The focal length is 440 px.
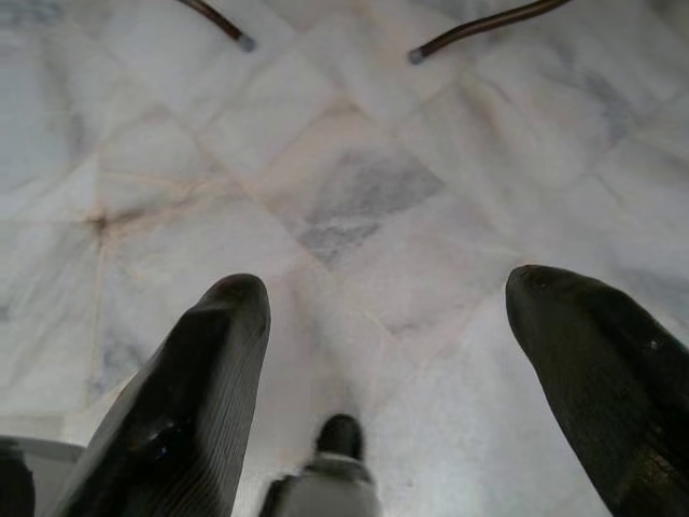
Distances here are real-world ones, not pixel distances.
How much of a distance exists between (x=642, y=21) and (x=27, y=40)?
1.25 meters

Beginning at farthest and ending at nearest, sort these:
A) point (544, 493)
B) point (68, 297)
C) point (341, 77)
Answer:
1. point (341, 77)
2. point (68, 297)
3. point (544, 493)

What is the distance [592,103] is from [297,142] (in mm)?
576

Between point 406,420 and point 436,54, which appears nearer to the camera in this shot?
point 406,420

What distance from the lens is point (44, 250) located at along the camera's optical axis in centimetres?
74.0

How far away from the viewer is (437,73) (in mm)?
826

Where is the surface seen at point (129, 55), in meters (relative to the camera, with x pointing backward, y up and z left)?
(-0.867, 0.405, 0.434)

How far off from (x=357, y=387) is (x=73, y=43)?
0.88 meters

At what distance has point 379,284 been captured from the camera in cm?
68.9

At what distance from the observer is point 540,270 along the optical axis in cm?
9.5

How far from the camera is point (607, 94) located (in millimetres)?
842

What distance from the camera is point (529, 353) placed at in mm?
98

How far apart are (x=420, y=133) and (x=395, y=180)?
108 millimetres

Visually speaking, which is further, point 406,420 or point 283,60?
point 283,60

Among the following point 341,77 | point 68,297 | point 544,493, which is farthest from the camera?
point 341,77

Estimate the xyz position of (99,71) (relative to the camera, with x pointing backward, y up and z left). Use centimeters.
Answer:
(-86.1, 37.0, 49.2)

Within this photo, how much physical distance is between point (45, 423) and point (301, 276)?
443 mm

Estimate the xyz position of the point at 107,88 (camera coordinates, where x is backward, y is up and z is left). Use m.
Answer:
(-0.851, 0.331, 0.471)

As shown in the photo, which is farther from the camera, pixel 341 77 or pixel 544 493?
pixel 341 77

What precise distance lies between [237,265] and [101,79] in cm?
50.4

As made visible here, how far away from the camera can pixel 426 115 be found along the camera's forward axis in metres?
0.79

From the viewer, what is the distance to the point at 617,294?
0.07 meters

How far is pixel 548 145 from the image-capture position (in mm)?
796
